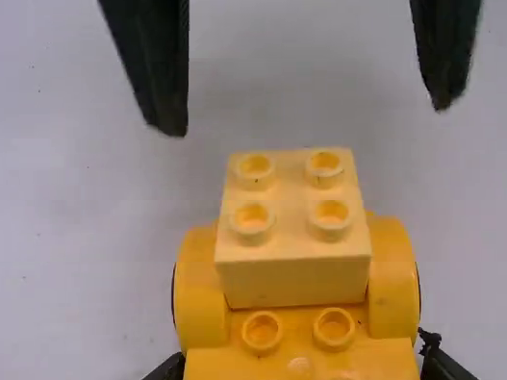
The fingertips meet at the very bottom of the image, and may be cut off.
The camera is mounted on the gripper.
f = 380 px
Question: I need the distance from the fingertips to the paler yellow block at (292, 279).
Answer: 30mm.

